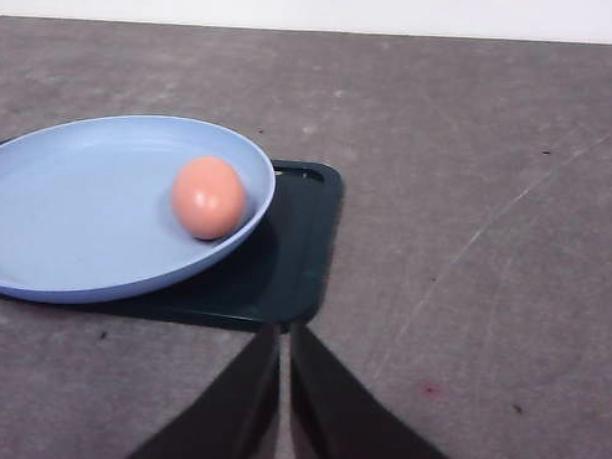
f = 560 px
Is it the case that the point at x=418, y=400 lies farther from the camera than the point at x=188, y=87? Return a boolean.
False
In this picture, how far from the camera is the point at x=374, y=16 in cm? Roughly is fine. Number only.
70
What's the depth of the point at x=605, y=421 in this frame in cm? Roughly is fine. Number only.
25
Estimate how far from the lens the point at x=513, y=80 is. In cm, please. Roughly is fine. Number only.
58
